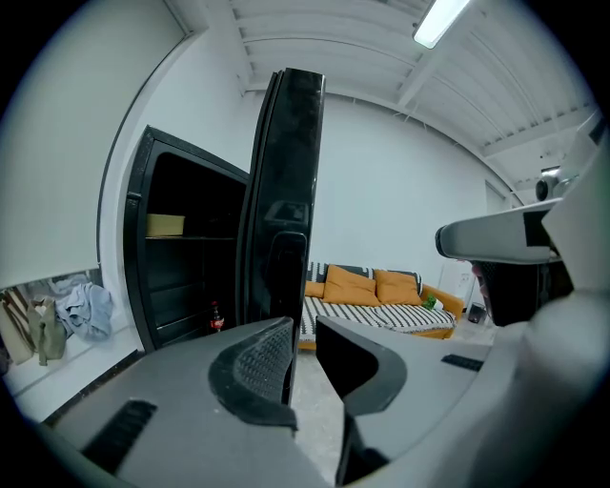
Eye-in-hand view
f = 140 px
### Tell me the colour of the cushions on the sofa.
The cushions on the sofa are orange.

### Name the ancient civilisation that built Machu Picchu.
Machu Picchu was built by the Inca civilisation.

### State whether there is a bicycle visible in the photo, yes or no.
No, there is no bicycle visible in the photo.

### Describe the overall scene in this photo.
A gripper with grey jaws is in front of an open black cabinet in a white-walled room. Behind it is a sofa with a striped cover, and some clothes or fabric lie at the left. A bright light is mounted on the ceiling.

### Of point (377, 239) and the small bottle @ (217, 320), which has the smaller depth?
small bottle @ (217, 320)

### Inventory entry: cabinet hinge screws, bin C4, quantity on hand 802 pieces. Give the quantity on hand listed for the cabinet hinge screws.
The quantity on hand is 802 pieces.

